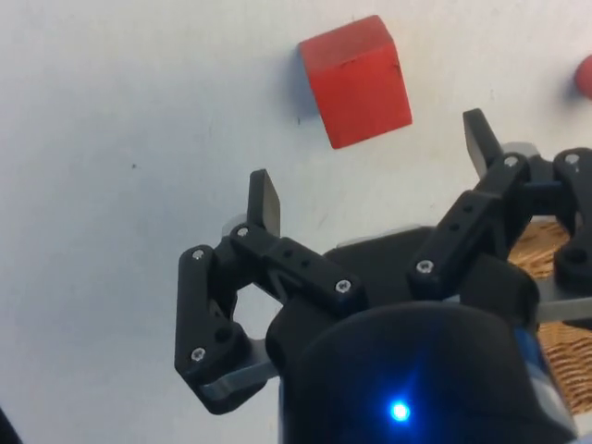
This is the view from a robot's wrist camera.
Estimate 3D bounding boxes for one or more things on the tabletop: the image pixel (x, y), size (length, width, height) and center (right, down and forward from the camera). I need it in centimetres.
red cube: [353, 70]; [4.8, 4.7, 5.9]; [3.3, -8.2, 32.4] cm

